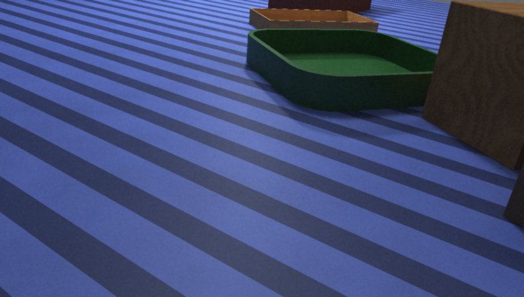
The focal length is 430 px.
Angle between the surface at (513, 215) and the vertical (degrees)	0
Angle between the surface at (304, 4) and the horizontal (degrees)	90
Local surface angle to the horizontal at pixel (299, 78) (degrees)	90
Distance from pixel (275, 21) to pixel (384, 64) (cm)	18.9
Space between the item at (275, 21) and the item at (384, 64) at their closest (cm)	9.8
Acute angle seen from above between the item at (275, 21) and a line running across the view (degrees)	18
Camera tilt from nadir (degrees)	64
